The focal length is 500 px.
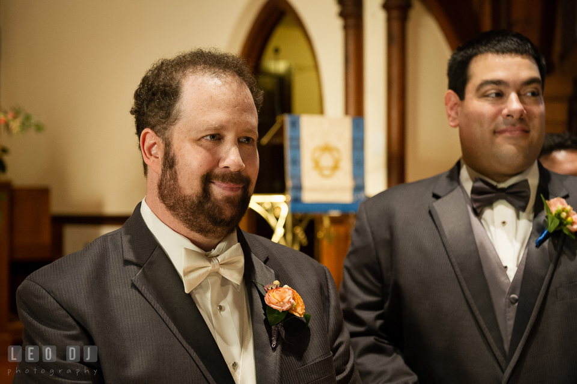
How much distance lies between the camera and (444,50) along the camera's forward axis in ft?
16.3

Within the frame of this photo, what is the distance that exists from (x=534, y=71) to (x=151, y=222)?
136 cm

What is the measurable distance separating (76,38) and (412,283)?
5.59 m

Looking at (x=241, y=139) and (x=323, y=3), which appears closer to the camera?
(x=241, y=139)

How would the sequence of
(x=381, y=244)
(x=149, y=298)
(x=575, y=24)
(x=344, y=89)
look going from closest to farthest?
(x=149, y=298), (x=381, y=244), (x=575, y=24), (x=344, y=89)

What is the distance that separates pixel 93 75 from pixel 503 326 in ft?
18.3

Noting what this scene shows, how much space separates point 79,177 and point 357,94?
3.50m

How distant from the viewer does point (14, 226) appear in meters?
5.49

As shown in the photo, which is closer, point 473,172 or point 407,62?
point 473,172

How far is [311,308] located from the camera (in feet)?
4.57

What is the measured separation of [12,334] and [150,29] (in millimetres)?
3543

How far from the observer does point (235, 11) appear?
221 inches

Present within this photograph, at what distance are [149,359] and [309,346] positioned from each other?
1.37ft

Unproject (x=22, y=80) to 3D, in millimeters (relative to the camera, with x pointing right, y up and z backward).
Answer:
(-3287, 1374, -6180)

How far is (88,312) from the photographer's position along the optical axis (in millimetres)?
1123

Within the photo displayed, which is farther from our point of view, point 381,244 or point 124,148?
point 124,148

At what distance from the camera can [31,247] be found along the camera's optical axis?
5.53m

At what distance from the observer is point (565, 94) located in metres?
4.46

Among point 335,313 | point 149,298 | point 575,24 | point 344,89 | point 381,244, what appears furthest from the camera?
point 344,89

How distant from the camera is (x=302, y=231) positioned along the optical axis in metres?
4.74

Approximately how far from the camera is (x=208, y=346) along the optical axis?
3.88ft

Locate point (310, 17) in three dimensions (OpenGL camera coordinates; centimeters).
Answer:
(23, 186, -531)

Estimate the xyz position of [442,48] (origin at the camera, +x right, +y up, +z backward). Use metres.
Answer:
(1.53, 1.42, -4.96)
